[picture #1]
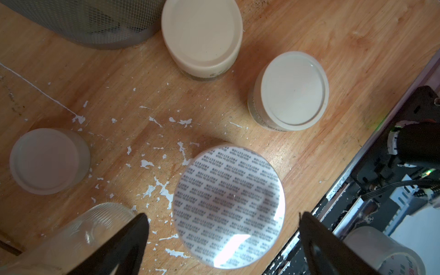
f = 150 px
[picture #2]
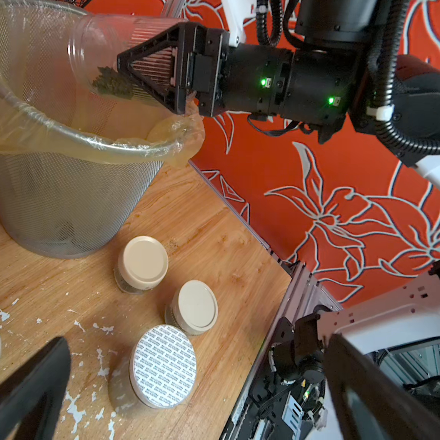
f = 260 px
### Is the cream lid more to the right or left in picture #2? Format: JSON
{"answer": "left"}

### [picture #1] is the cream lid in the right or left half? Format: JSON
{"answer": "right"}

